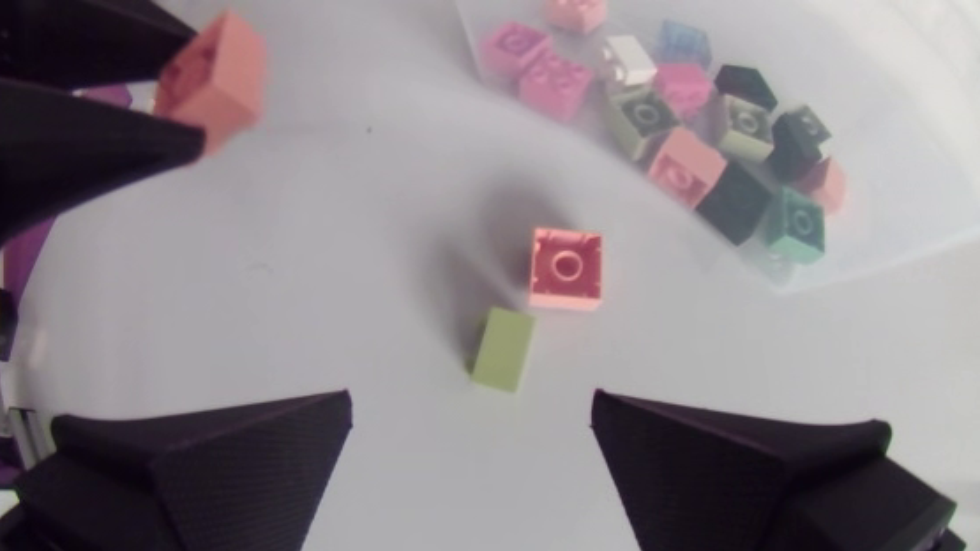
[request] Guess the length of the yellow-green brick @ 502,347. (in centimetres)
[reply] Roughly 3.1 centimetres.
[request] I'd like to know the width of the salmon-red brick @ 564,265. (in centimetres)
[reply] Looks like 3.1 centimetres.
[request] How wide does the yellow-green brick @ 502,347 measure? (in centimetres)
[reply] I'd estimate 1.8 centimetres.
